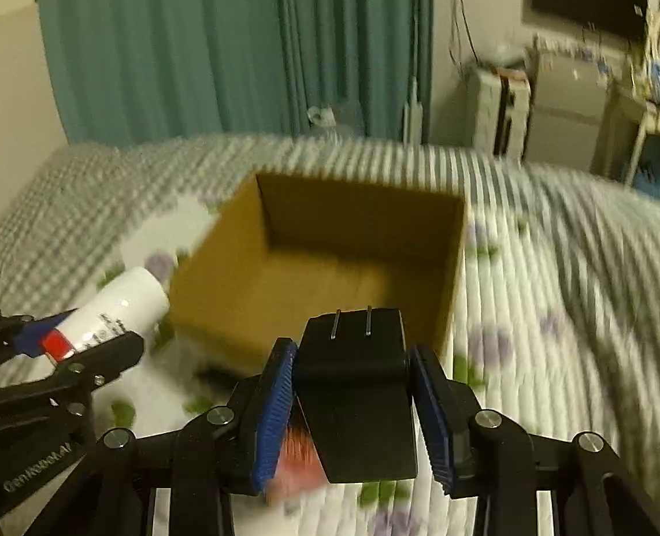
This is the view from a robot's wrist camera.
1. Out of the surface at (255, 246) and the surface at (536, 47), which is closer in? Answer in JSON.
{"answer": "surface at (255, 246)"}
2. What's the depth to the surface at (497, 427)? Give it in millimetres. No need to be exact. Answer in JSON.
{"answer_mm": 67}
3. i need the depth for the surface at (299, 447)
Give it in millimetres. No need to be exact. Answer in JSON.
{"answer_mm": 274}
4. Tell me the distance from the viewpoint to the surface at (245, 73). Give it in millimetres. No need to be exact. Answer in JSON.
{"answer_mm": 1647}
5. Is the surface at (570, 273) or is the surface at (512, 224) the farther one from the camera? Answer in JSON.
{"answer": "surface at (512, 224)"}
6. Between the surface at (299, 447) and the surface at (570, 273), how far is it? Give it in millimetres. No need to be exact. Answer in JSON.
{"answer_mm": 340}
